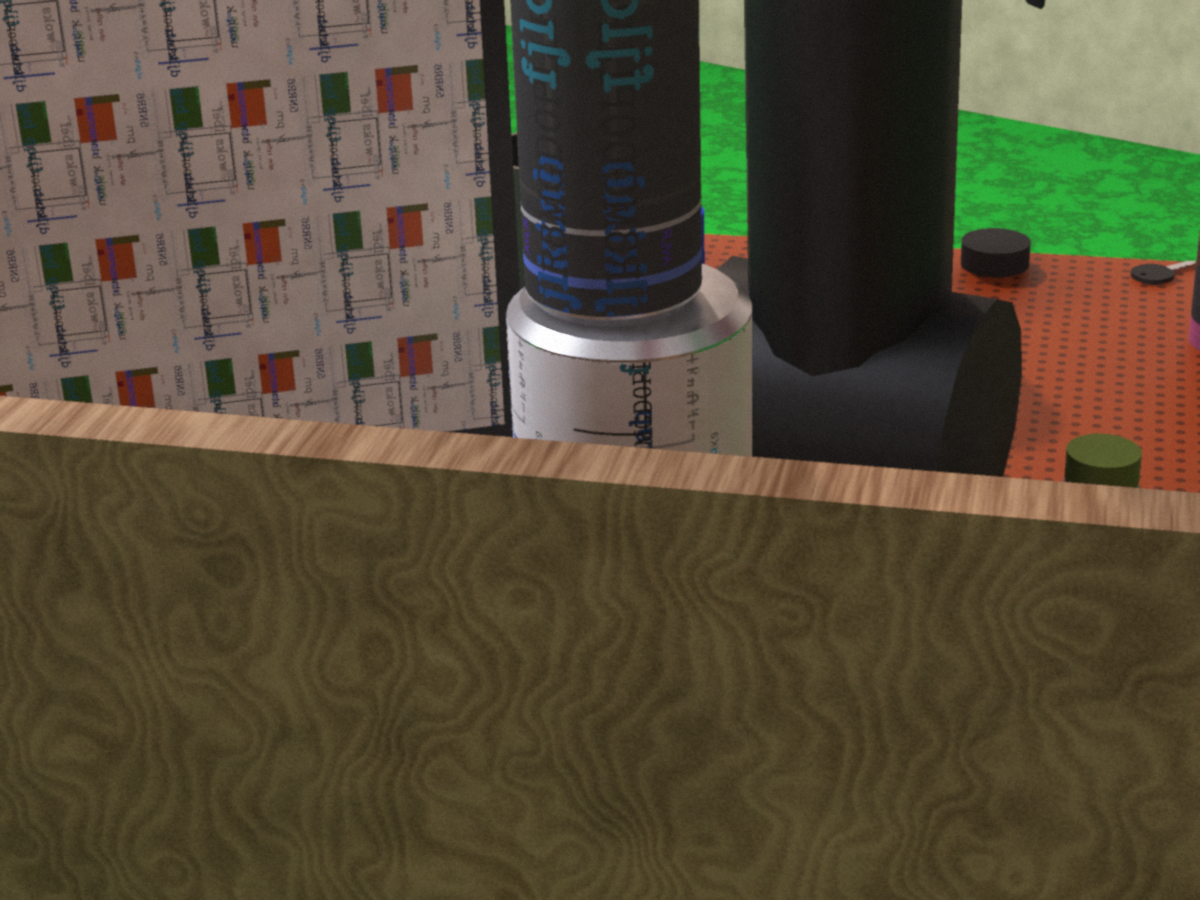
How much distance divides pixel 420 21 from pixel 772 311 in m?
0.183

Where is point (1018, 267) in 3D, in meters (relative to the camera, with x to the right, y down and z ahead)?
(0.253, -0.110, 1.293)

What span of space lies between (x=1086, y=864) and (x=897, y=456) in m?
0.288

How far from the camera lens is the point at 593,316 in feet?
2.028

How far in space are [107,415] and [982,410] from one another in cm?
39.9

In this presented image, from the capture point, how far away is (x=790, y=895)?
582 mm

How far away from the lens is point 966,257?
1299mm

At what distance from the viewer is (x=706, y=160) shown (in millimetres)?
3786

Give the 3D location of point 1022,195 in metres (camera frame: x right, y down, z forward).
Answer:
(0.708, -0.426, 3.584)

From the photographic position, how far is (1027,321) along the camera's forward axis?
4.049 feet

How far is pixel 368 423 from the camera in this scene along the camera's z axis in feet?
2.677

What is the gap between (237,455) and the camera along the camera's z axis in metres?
0.558

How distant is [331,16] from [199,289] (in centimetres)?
11.1

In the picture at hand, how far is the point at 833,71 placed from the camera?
77.4 centimetres

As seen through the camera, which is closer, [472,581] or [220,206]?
[472,581]

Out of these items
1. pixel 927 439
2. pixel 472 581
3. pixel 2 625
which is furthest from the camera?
pixel 927 439

